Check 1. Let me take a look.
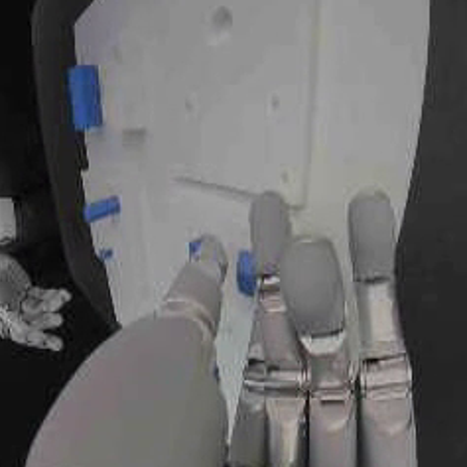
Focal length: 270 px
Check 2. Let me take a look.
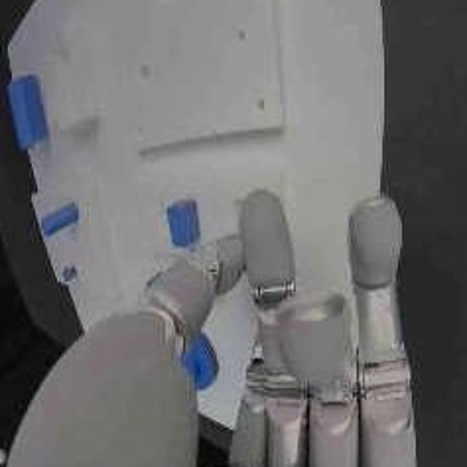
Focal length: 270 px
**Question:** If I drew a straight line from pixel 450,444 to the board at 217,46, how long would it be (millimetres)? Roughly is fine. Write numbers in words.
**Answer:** two hundred sixty-one millimetres

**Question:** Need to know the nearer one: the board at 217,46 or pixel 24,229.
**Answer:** the board at 217,46

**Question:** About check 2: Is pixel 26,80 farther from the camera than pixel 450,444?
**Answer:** yes

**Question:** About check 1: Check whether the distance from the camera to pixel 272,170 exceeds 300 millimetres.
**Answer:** no

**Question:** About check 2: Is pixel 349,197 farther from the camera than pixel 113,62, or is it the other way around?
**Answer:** pixel 113,62

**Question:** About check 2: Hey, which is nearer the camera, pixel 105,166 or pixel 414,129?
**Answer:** pixel 414,129

